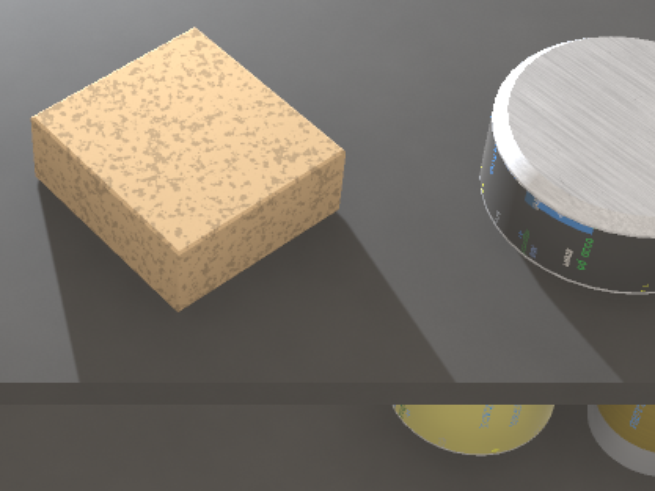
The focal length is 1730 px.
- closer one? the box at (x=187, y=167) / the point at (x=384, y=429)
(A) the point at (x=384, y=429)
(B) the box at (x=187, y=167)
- (B) the box at (x=187, y=167)
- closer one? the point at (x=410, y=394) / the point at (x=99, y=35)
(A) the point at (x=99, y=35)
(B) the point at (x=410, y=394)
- (B) the point at (x=410, y=394)
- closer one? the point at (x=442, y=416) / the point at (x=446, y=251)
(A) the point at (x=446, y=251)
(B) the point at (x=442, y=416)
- (A) the point at (x=446, y=251)
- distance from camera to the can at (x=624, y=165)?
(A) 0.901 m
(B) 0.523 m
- (B) 0.523 m
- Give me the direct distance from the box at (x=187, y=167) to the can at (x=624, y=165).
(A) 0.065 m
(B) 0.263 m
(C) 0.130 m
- (C) 0.130 m
